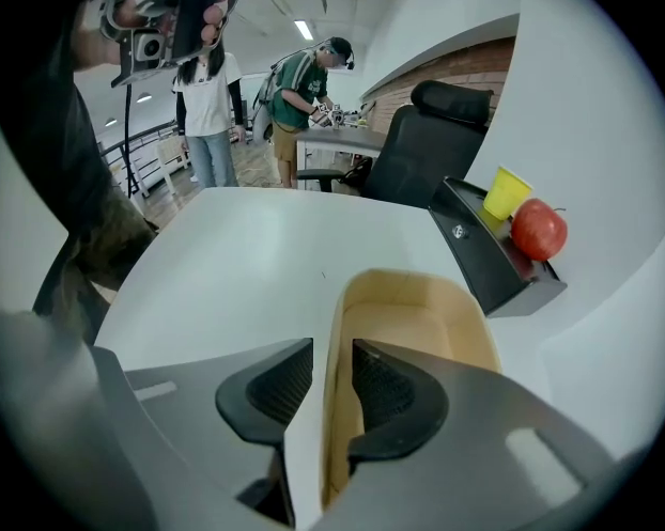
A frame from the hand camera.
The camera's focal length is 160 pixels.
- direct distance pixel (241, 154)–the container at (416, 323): 4198 millimeters.
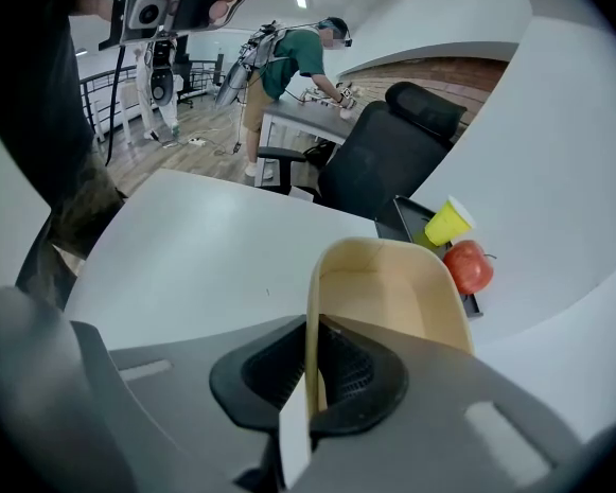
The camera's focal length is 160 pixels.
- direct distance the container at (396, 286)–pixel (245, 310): 167 millimeters.
